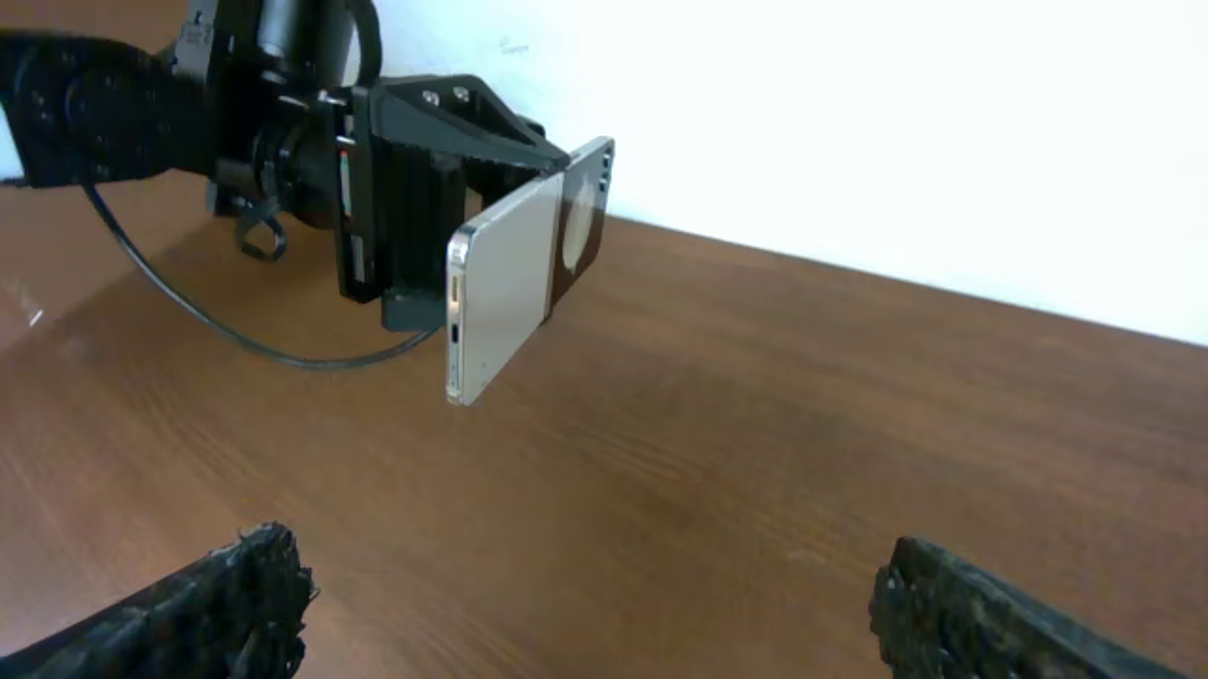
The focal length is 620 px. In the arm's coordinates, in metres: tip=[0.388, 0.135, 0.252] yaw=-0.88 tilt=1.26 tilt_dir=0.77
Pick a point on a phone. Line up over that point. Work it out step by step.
Phone: pixel (525, 246)
Spot straight below the gripper: below the image
Error right in the image: about -0.041 m
Error up in the image: about 0.158 m
Image right, in the arm's axes = (cos(yaw), sin(yaw)) = (cos(-0.88), sin(-0.88)) = (0.637, -0.771)
Image up, in the arm's axes = (-sin(yaw), cos(yaw)) = (0.771, 0.637)
Move = error right * image right + error up * image up = -0.041 * (0.637, -0.771) + 0.158 * (0.771, 0.637) = (0.096, 0.132) m
New position = tip + move = (0.388, 0.135) + (0.096, 0.132) = (0.484, 0.267) m
Distance to move = sqrt(0.096^2 + 0.132^2) = 0.163 m
Lined up already (within 0.02 m)? 0.163 >= 0.02, so no
